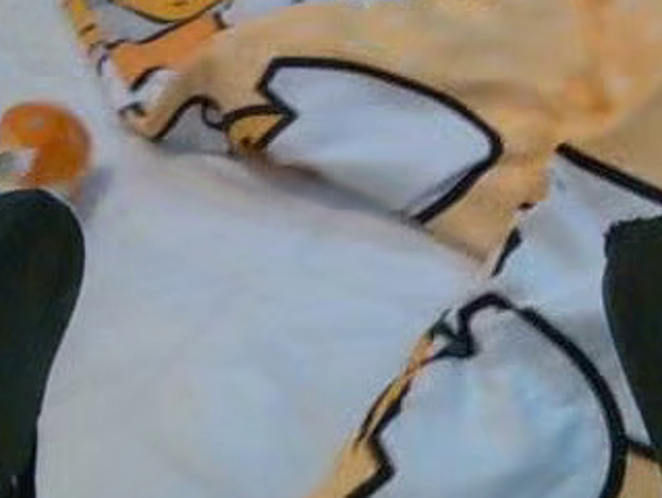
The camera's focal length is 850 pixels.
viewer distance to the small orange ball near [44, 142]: 17 inches
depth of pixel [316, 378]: 14 inches
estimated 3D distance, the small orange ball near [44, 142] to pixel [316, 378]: 7 inches
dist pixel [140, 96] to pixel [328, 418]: 10 inches
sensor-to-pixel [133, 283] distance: 16 inches
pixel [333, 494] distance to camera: 12 inches
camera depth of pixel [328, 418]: 13 inches
